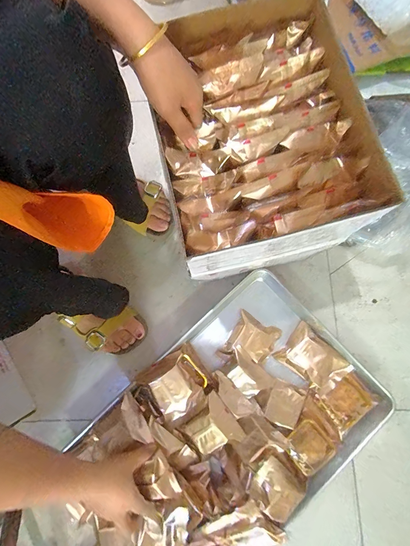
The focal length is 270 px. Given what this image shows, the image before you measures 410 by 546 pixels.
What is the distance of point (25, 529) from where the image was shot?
580 millimetres

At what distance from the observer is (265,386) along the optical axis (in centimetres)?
59.6

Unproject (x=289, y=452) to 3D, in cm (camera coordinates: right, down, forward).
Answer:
(17.3, 36.6, 57.1)

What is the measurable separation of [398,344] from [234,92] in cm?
65.3

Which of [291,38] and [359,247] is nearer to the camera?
[291,38]

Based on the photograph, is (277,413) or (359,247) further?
(359,247)

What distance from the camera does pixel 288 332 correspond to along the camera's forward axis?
631 millimetres

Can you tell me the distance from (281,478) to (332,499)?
0.159m

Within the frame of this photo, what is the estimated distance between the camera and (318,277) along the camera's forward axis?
2.135 ft

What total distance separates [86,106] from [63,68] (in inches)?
1.40

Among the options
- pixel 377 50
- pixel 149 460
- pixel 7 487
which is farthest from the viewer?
pixel 377 50

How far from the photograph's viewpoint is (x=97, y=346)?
0.578m

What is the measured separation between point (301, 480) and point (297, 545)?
0.136 m

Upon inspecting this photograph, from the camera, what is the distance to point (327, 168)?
1.285 ft

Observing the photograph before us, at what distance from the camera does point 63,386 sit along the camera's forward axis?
643mm

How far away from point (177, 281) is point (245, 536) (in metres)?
0.496

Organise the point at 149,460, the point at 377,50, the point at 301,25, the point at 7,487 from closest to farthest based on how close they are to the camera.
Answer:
the point at 7,487 → the point at 301,25 → the point at 149,460 → the point at 377,50

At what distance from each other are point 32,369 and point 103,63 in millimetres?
652

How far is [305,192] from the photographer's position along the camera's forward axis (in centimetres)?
39.0

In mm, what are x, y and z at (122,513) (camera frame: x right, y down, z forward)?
(-130, 380, 443)

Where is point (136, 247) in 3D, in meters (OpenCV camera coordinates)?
(-0.172, -0.065, 0.677)

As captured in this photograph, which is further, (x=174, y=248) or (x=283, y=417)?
(x=174, y=248)

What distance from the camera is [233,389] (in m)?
0.582
